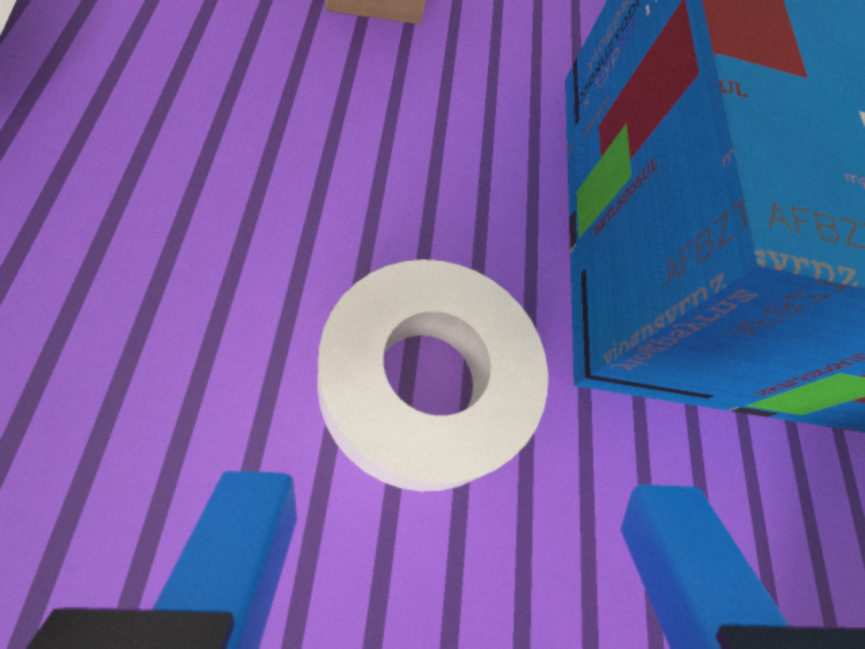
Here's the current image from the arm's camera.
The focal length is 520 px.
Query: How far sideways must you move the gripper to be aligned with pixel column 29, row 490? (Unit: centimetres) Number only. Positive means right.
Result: -10.9
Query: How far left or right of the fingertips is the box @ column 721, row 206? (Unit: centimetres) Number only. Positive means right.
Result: 6.0
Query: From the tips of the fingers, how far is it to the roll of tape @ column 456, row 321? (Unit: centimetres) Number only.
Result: 6.7
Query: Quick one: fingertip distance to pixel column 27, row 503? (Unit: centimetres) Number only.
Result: 11.2
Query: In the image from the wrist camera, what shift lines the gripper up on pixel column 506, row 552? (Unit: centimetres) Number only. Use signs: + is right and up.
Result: (1.6, -4.9)
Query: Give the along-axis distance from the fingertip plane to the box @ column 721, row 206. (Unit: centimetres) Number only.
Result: 4.0
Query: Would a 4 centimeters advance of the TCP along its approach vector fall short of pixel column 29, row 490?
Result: No
